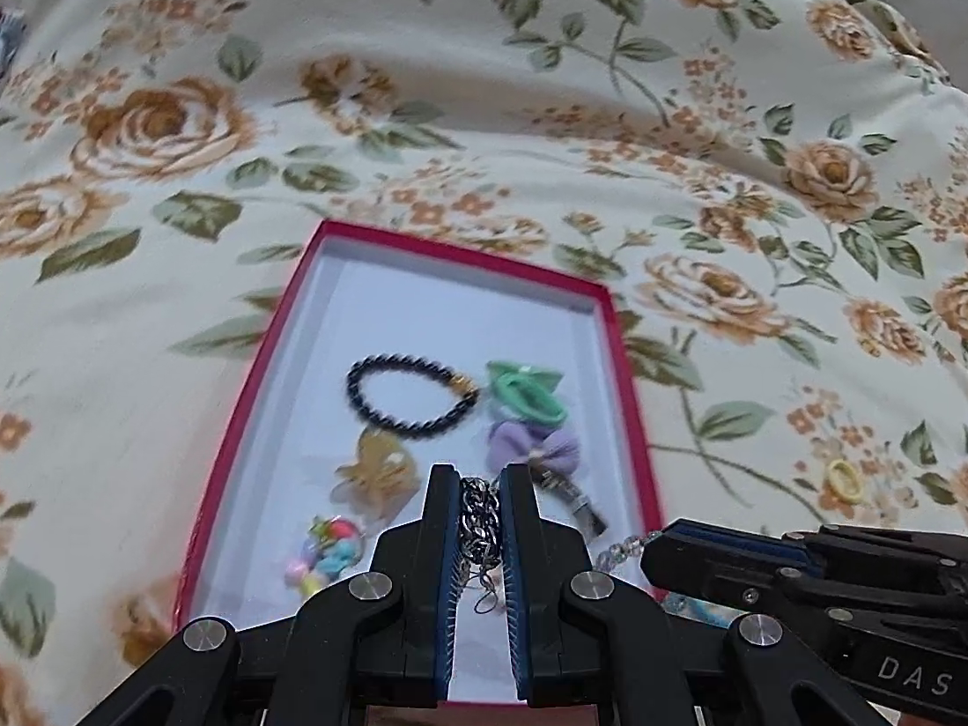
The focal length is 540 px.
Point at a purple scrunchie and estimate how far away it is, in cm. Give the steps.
Location: (513, 438)
Edges: (488, 446), (579, 449)
Apparent size = sqrt((579 - 488)**2 + (449 - 446)**2) = 91 px
Actual size ~ 4.9 cm
Depth = focal length * actual size / apparent size = 540 * 4.9 / 91 = 29.1 cm
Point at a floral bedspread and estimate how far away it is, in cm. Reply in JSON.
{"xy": [292, 12], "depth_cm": 43.7}
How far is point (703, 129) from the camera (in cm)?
61.3
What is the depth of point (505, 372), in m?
0.312
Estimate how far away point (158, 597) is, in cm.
19.2
